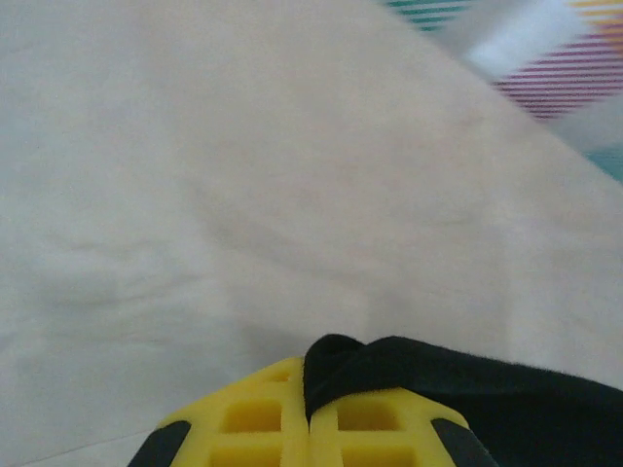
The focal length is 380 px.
Input: What's the z-distance of the surface at (68, 344) from the camera, in centimeters?
Output: 16
Input: What is the distance between the camera and the surface at (517, 162), in centimeters?
Output: 35
Input: Of the surface at (528, 194) and the surface at (197, 223), which has the smaller depth?
Output: surface at (197, 223)
